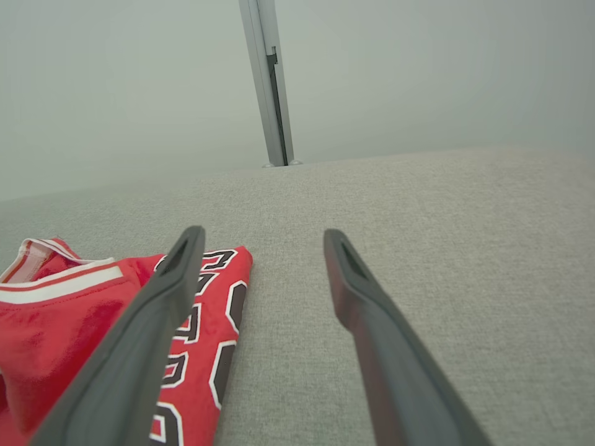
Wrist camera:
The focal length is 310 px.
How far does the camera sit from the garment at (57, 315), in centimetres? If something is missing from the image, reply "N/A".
That's 15.8cm.
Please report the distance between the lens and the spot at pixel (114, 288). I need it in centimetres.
Maybe 18.3cm.
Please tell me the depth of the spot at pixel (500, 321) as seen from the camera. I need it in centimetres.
The depth is 20.5cm.
